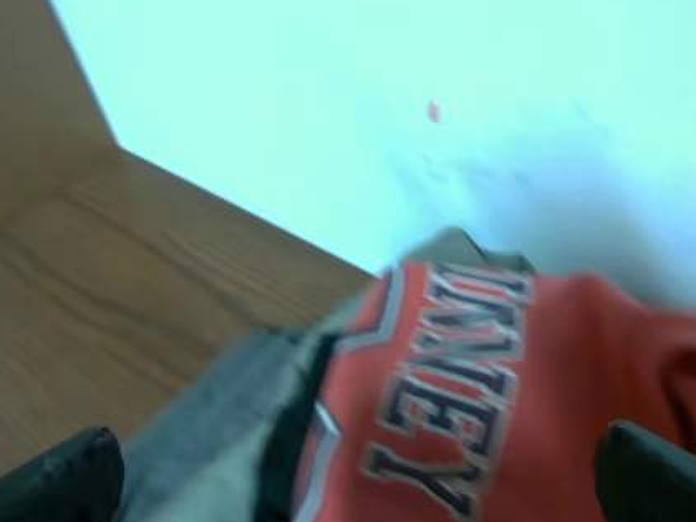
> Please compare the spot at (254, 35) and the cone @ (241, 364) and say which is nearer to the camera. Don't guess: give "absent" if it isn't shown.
absent
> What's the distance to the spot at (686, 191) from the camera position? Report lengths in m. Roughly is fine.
0.21
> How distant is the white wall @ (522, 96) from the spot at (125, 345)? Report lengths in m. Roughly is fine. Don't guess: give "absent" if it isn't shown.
0.32
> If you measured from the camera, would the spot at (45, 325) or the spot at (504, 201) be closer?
spot at (504, 201)
